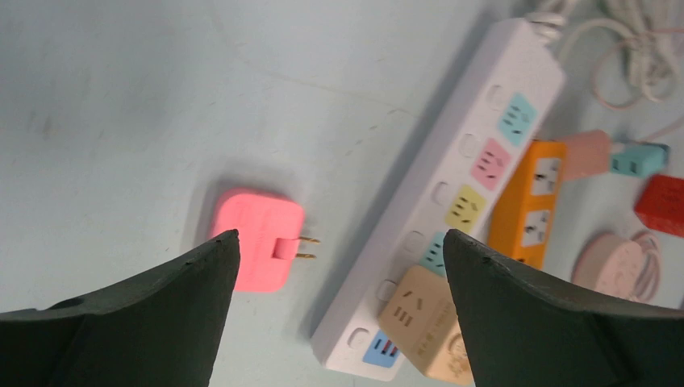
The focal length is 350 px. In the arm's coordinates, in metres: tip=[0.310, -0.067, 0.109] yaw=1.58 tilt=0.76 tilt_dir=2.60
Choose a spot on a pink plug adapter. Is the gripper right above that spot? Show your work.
Pink plug adapter: at (264, 215)
Where the gripper would land: (281, 195)
Error right in the image: about -0.012 m
Error up in the image: about -0.011 m
Image right, in the arm's axes = (cos(yaw), sin(yaw)) = (cos(1.58), sin(1.58)) = (-0.009, 1.000)
Image up, in the arm's axes = (-sin(yaw), cos(yaw)) = (-1.000, -0.009)
Move = error right * image right + error up * image up = -0.012 * (-0.009, 1.000) + (-0.011) * (-1.000, -0.009) = (0.011, -0.012) m
New position = tip + move = (0.310, -0.067) + (0.011, -0.012) = (0.321, -0.079) m
Length of the move = sqrt(0.011^2 + (-0.012)^2) = 0.016 m
Lined up (within 0.02 m)? 0.016 < 0.02, so yes
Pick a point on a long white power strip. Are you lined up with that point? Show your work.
Long white power strip: at (504, 94)
Where the gripper would land: (281, 195)
Error right in the image: about 0.171 m
Error up in the image: about 0.064 m
Image right, in the arm's axes = (cos(yaw), sin(yaw)) = (cos(1.58), sin(1.58)) = (-0.009, 1.000)
Image up, in the arm's axes = (-sin(yaw), cos(yaw)) = (-1.000, -0.009)
Move = error right * image right + error up * image up = 0.171 * (-0.009, 1.000) + 0.064 * (-1.000, -0.009) = (-0.066, 0.170) m
New position = tip + move = (0.310, -0.067) + (-0.066, 0.170) = (0.244, 0.103) m
Length of the move = sqrt((-0.066)^2 + 0.170^2) = 0.182 m
Lined up (within 0.02 m)? 0.182 >= 0.02, so no
